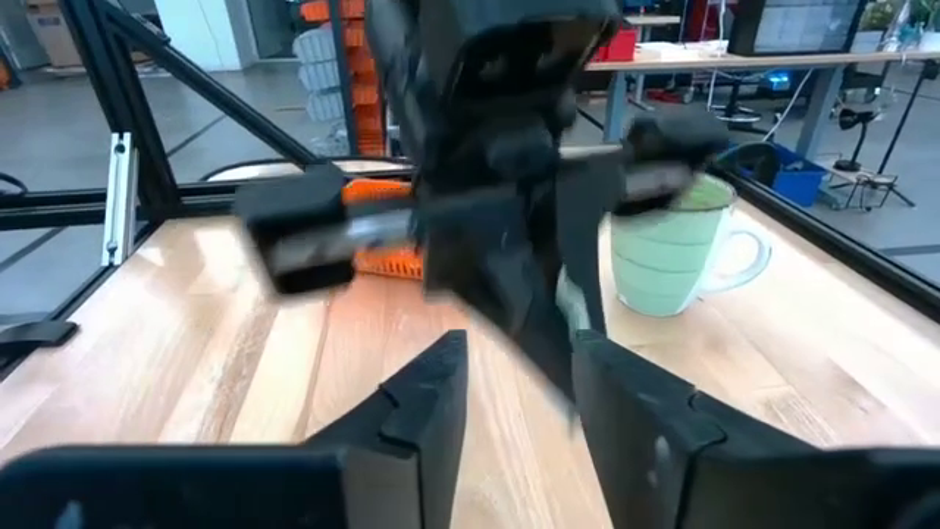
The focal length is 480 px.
In this image, should the gripper shift left or right to widen the gap between itself and the pale green cup? Format: JSON
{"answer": "left"}
What horizontal direction, left or right, takes the pale green cup to the orange bin located at x=397, y=265 in this picture? Format: JSON
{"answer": "left"}
